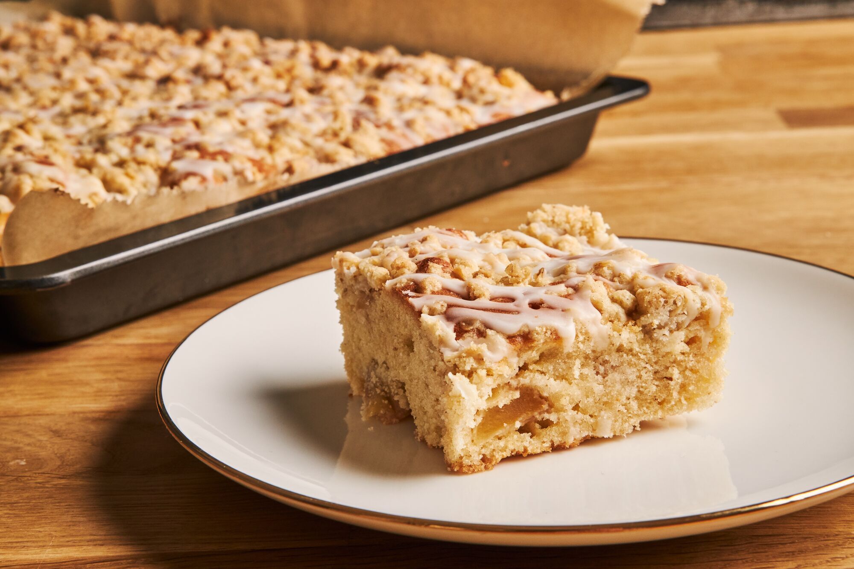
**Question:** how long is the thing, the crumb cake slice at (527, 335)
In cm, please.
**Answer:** 9.0cm.

